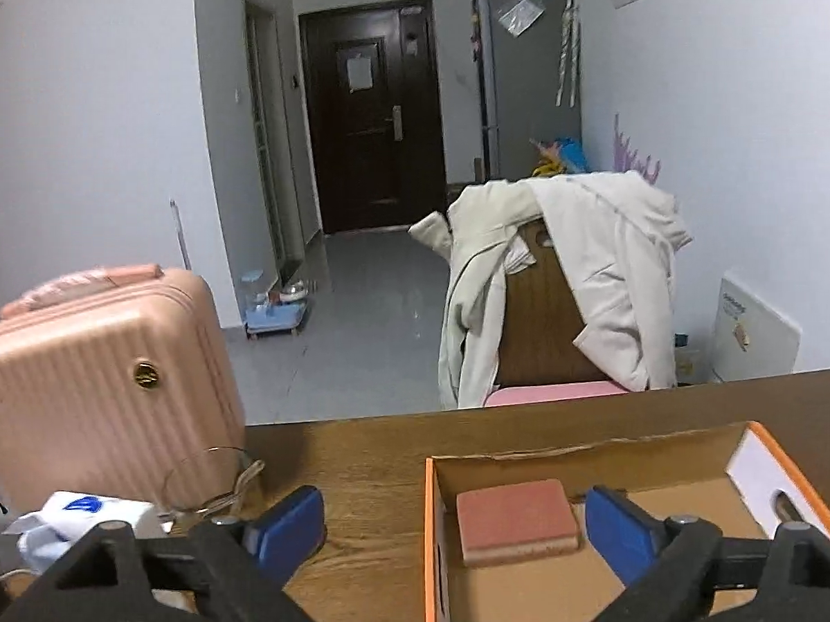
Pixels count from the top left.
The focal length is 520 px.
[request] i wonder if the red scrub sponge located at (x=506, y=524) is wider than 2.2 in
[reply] Yes
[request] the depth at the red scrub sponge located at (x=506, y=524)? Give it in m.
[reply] About 0.426 m
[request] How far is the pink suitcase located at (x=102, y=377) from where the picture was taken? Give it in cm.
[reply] About 38.5 cm
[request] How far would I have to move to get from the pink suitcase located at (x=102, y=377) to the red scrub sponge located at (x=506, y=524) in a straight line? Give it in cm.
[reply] About 38.2 cm
